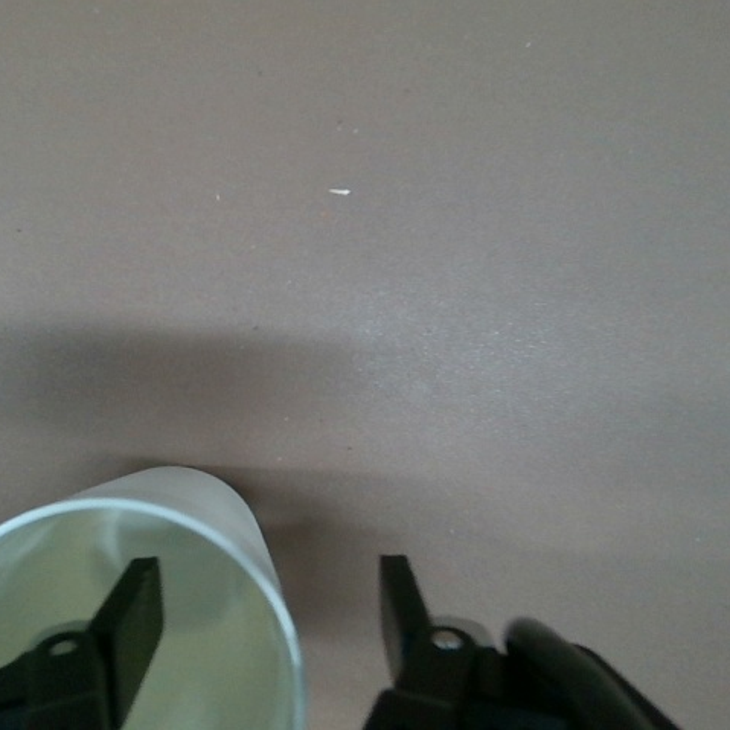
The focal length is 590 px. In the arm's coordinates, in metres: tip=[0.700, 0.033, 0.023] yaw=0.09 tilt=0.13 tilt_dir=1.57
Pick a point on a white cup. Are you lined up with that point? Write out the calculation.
White cup: at (226, 669)
Where the gripper would land: (266, 556)
Gap right in the image ≈ -0.013 m
Gap up in the image ≈ -0.029 m
Image right, in the arm's axes = (cos(yaw), sin(yaw)) = (cos(0.09), sin(0.09)) = (0.996, 0.090)
Image up, in the arm's axes = (-sin(yaw), cos(yaw)) = (-0.090, 0.996)
Move = gap right · image right + gap up · image up = -0.013 · (0.996, 0.090) + (-0.029) · (-0.090, 0.996) = (-0.010, -0.030) m
Target = tip + move = (0.700, 0.033) + (-0.010, -0.030) = (0.690, 0.003) m
Length of the move = √((-0.010)² + (-0.030)²) = 0.032 m
Lined up (within 0.02 m)? 0.032 ≥ 0.02, so no
